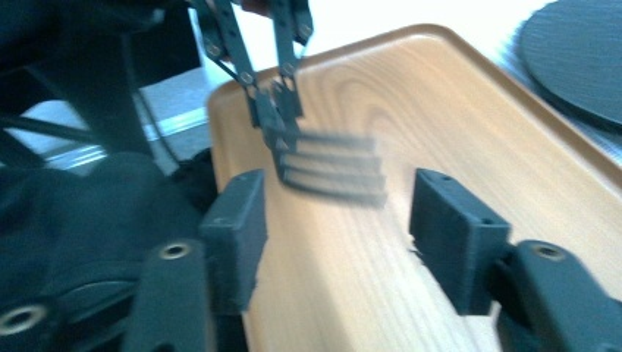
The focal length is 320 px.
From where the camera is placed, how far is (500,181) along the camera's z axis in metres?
0.229

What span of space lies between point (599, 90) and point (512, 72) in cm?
6.7

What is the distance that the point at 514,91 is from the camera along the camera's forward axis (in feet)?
0.896

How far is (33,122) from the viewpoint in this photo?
104.5cm

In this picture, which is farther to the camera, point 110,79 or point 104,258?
point 110,79

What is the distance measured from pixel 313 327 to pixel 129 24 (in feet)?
1.120

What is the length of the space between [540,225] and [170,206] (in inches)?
10.81

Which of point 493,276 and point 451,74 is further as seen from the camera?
point 451,74

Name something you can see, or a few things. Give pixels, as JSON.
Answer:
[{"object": "fork", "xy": [330, 167]}]

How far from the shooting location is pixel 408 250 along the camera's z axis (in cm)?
21.0

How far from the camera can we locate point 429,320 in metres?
0.183

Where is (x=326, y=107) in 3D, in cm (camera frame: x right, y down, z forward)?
(1.5, -6.3, 29.9)

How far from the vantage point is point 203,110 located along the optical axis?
1.458 m

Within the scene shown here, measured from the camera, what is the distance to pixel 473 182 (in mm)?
231

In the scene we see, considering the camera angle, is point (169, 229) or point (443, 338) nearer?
point (443, 338)

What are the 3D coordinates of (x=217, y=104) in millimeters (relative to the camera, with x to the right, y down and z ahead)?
(-93, -71, 321)

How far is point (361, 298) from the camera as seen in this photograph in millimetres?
196

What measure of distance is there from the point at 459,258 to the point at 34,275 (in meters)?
0.261
